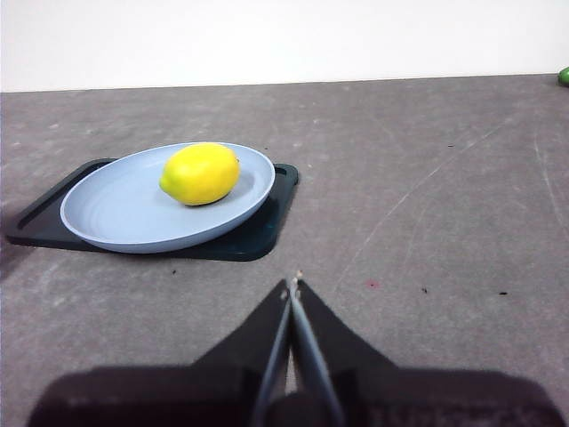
Operator: Tell me how far into the scene the spot at pixel x=535, y=207 sits, measured from the camera.
(A) 23.2 centimeters
(B) 36.0 centimeters
(C) 15.0 centimeters
Robot: (B) 36.0 centimeters
Operator: Quick sanity check: the spot at pixel x=180, y=303 more than 20 centimeters out from the camera?
(A) No
(B) Yes
Robot: (B) Yes
Operator: Give the depth of the spot at pixel x=18, y=103 relative to the camera.
(A) 49.4 centimeters
(B) 78.4 centimeters
Robot: (B) 78.4 centimeters
Operator: Which one is less deep in the scene, the spot at pixel x=552, y=298 or the spot at pixel x=180, y=186?
(A) the spot at pixel x=180, y=186
(B) the spot at pixel x=552, y=298
Robot: (B) the spot at pixel x=552, y=298
Operator: What's the depth of the spot at pixel x=225, y=320 in this frame?
(A) 14.3 centimeters
(B) 7.3 centimeters
(C) 28.0 centimeters
Robot: (C) 28.0 centimeters
Operator: Looking at this photo, what's the depth of the spot at pixel x=434, y=326?
(A) 54.1 centimeters
(B) 112.3 centimeters
(C) 26.1 centimeters
(D) 233.1 centimeters
Robot: (C) 26.1 centimeters
Operator: How far is the spot at pixel x=552, y=298 from the spot at pixel x=180, y=186?
(A) 30.2 centimeters
(B) 17.2 centimeters
(C) 9.8 centimeters
Robot: (A) 30.2 centimeters
